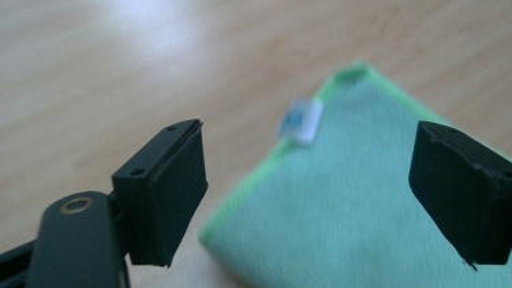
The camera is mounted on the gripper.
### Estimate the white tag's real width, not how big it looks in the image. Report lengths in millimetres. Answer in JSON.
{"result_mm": 21}

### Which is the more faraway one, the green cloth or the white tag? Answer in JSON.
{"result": "white tag"}

